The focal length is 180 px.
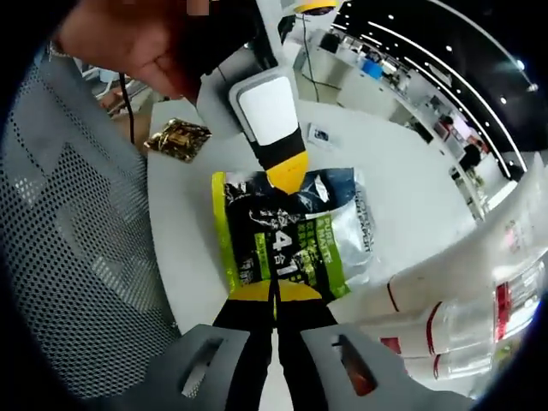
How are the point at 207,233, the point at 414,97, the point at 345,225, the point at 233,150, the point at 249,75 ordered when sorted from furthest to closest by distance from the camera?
the point at 414,97 > the point at 233,150 > the point at 345,225 > the point at 207,233 > the point at 249,75

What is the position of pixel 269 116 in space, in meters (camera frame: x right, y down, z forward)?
(-0.003, -0.034, 0.067)

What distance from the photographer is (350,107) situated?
2330 mm

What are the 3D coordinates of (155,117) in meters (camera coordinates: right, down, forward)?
(-0.161, -0.114, 0.184)

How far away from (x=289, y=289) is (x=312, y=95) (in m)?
2.735

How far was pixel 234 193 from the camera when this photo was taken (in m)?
0.134

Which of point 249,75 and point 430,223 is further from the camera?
point 430,223

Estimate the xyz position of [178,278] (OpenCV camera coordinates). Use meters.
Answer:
(-0.068, 0.054, 0.106)

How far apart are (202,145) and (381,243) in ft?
0.751

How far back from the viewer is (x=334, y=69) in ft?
8.269

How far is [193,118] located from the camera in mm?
201

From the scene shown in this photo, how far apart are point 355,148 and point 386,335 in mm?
282

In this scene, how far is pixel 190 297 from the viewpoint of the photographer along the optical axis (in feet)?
0.336

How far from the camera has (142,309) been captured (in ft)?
0.273

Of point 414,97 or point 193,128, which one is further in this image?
point 414,97

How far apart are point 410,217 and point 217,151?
29.7cm

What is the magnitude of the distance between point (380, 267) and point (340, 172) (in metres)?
0.110

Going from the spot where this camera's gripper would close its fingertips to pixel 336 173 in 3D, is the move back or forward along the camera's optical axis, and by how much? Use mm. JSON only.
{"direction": "forward", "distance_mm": 36}

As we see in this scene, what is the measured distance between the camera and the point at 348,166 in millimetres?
240

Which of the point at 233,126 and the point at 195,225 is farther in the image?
the point at 195,225

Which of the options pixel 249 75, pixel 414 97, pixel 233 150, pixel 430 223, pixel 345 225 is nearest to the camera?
pixel 249 75

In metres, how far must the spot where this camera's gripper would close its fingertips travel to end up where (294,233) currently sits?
0.034

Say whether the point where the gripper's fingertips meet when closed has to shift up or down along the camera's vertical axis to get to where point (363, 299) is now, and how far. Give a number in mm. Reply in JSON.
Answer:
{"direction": "down", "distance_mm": 33}

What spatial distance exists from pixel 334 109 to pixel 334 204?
0.312m

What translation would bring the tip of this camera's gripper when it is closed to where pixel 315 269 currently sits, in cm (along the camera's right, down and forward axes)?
(2.0, -0.3, 0.6)

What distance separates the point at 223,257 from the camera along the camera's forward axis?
0.407 ft

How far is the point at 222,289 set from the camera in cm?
11.3
